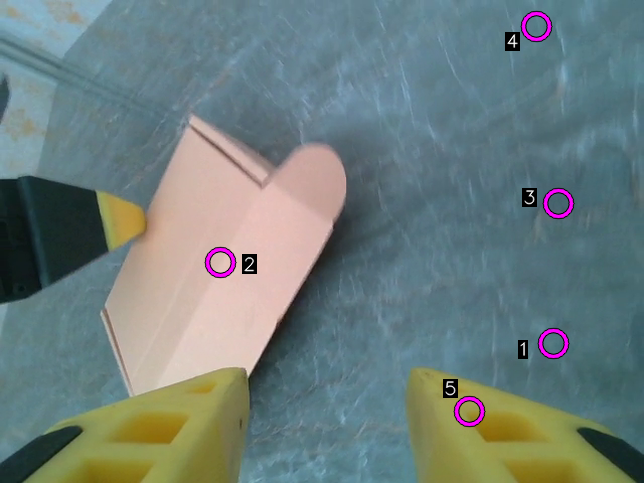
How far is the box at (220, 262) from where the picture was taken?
195 mm
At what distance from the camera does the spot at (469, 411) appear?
70 mm
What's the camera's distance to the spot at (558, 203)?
142 mm
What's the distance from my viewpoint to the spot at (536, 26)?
160 mm
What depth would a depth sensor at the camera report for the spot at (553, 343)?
134 mm
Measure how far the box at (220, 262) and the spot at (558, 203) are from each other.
149 mm
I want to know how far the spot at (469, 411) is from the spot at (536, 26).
160 mm
